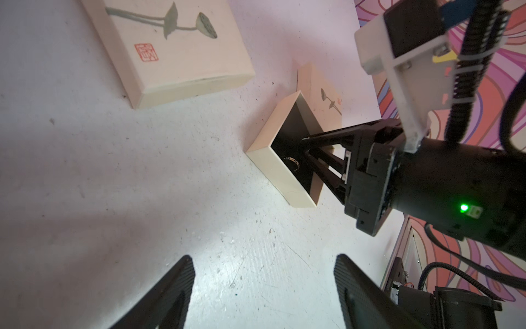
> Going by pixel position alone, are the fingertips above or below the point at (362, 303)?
above
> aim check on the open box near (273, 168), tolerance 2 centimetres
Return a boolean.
true
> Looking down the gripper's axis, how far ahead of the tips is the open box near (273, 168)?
0.092 metres
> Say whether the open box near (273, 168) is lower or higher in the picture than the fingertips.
higher
